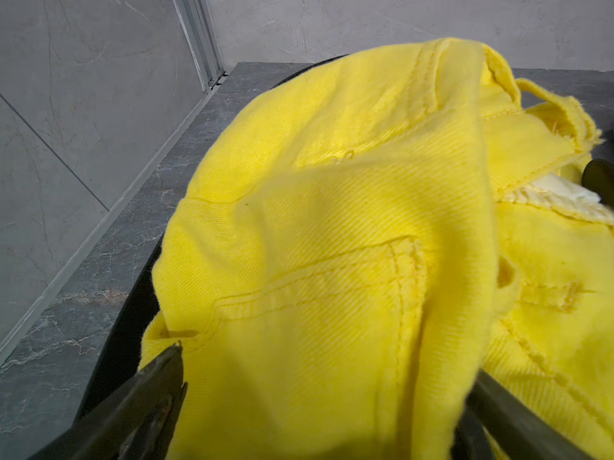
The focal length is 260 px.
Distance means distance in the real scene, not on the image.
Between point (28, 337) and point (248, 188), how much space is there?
0.623 ft

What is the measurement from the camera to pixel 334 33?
378mm

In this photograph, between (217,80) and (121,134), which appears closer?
(121,134)

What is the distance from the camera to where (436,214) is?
6.9 centimetres

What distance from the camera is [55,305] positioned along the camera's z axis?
7.71 inches

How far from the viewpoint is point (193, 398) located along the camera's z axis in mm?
94

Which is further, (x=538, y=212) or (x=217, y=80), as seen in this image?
(x=217, y=80)

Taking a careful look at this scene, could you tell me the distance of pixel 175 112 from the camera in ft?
1.271

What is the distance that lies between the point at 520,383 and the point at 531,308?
2.4 cm

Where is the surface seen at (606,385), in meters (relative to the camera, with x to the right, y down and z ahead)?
(0.089, 0.043, 0.077)

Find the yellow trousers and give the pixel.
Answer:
(339, 239)

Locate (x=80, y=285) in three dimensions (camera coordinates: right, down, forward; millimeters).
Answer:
(-177, 41, 204)

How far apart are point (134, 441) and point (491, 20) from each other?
0.502m

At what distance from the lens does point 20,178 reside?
0.743 feet

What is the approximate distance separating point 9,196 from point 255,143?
0.782 ft

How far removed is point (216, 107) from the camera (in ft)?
1.146

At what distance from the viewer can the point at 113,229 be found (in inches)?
9.25

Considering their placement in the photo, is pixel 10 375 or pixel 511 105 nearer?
pixel 511 105
